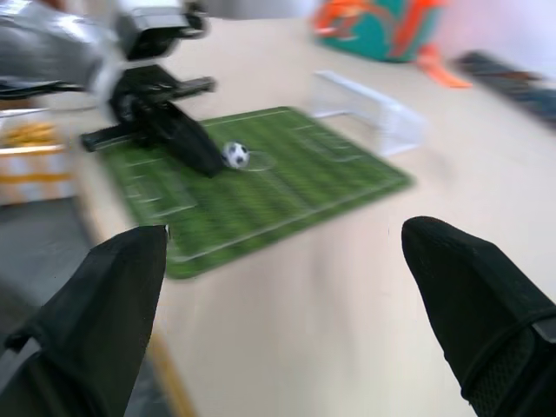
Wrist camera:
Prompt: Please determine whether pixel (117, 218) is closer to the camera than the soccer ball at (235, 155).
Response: Yes.

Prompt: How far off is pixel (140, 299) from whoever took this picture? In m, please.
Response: Roughly 0.082 meters.

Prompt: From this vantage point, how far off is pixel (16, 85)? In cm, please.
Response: Roughly 29.4 centimeters.

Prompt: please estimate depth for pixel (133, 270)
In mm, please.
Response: Roughly 77 millimeters.

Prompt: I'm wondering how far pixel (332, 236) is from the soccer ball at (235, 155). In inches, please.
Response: Roughly 4.1 inches.

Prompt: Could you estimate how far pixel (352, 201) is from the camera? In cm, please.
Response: Roughly 27.0 centimeters.

